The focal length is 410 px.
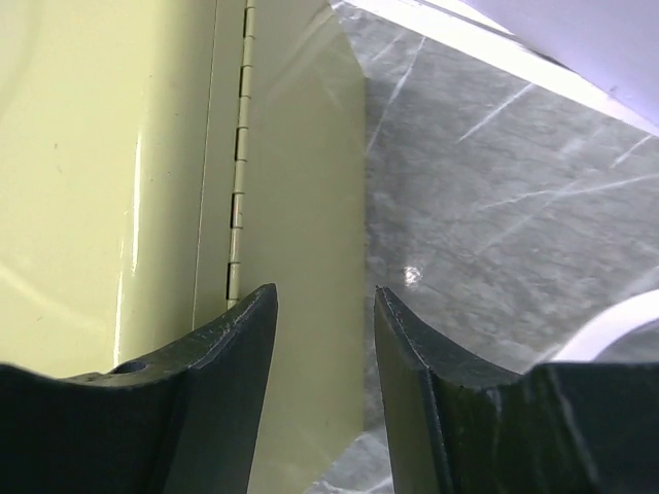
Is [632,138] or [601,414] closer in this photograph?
[601,414]

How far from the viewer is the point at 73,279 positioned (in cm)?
13.1

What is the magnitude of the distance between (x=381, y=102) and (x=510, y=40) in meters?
0.106

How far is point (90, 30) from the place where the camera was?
0.141m

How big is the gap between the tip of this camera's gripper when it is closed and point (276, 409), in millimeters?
57

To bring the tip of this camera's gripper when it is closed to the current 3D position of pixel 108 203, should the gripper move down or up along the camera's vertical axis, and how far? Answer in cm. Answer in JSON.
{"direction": "up", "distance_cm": 3.2}

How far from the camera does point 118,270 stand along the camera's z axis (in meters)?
0.124

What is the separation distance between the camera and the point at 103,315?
12.4 centimetres

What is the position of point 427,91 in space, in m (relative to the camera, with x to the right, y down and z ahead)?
(0.069, -0.119, 0.310)

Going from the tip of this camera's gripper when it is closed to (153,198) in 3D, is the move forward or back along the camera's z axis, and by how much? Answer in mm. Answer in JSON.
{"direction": "back", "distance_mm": 24}

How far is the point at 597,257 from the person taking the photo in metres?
0.255

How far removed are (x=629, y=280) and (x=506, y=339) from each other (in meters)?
0.082

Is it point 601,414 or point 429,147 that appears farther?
point 429,147

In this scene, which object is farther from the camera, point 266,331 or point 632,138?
point 632,138

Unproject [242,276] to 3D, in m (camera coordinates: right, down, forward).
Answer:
(-0.034, 0.011, 0.146)

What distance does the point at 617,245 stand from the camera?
25.3 centimetres

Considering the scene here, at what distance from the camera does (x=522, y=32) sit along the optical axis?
0.299 metres

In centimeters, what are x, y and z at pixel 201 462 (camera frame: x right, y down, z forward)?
(-2.5, 4.0, 7.3)

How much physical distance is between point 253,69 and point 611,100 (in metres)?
0.244

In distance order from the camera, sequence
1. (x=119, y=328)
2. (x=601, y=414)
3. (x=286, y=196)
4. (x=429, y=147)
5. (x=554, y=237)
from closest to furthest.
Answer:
(x=601, y=414) < (x=119, y=328) < (x=286, y=196) < (x=554, y=237) < (x=429, y=147)

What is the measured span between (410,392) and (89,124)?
134 millimetres

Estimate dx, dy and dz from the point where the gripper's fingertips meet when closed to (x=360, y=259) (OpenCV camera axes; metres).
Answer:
(0.022, -0.008, 0.145)

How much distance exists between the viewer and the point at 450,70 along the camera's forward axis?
0.307 m

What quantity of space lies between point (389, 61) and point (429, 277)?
177 mm

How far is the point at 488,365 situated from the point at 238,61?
0.136 meters

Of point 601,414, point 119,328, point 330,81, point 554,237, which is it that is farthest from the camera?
point 554,237

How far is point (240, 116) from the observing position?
0.151 m
